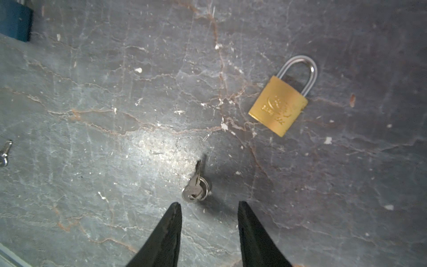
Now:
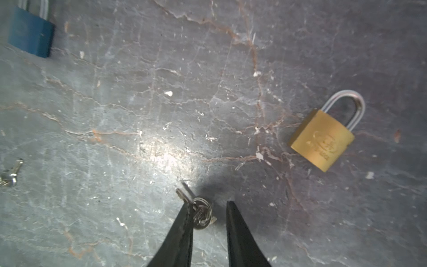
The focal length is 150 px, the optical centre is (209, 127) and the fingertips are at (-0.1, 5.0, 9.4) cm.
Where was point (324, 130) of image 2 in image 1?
[279, 96]
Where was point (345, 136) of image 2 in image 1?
[298, 100]
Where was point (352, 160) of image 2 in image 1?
[310, 126]
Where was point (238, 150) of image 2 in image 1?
[204, 121]
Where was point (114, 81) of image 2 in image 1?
[89, 61]
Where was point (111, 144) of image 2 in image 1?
[89, 122]
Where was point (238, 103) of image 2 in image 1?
[202, 76]
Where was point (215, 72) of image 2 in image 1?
[179, 47]
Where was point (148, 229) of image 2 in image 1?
[126, 202]
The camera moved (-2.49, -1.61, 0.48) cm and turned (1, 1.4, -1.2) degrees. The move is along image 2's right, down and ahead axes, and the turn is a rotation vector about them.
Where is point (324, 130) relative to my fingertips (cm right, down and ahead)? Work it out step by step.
Same point in image 1: (279, 96)
Lens distortion: small
Without the rotation = (279, 96) rotated by (-1, -1.4, 1.2) degrees = (275, 100)
Disparity in x = 275 - 324 = -49 px
Pixels from centre = 275 - 209 = 66 px
Depth = (focal length * move right - pixels from centre * move ahead) / disparity = (150 * (-2.49) - 66 * 0.48) / (-49) = (-373.5 - 31.68) / (-49) = -405.18 / (-49) = 8.3 cm
Right of the camera = (x - centre x) * depth / focal length = (324 - 209) * 8.3 / 150 = 6.4 cm
Down from the camera = (y - centre y) * depth / focal length = (130 - 127) * 8.3 / 150 = 0.2 cm
From the fingertips = (right, down, depth) - fingertips = (6.4, 0.2, 8.3) - (-0.1, 5.0, 9.4) = (6.5, -4.8, -1.1) cm
Between the fingers? no
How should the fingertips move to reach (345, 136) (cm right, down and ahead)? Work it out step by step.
Same point in image 1: (298, 100)
Lens distortion: small
Without the rotation = (298, 100) rotated by (-1, -1.4, 1.2) degrees = (293, 105)
Disparity in x = 293 - 345 = -52 px
Pixels from centre = 293 - 209 = 84 px
Depth = (focal length * move right - pixels from centre * move ahead) / disparity = (150 * (-2.49) - 84 * 0.48) / (-52) = (-373.5 - 40.32) / (-52) = -413.82 / (-52) = 8.0 cm
Right of the camera = (x - centre x) * depth / focal length = (345 - 209) * 8.0 / 150 = 7.3 cm
Down from the camera = (y - centre y) * depth / focal length = (136 - 127) * 8.0 / 150 = 0.5 cm
From the fingertips = (right, down, depth) - fingertips = (7.3, 0.5, 8.0) - (-0.1, 5.0, 9.4) = (7.4, -4.5, -1.4) cm
Between the fingers? no
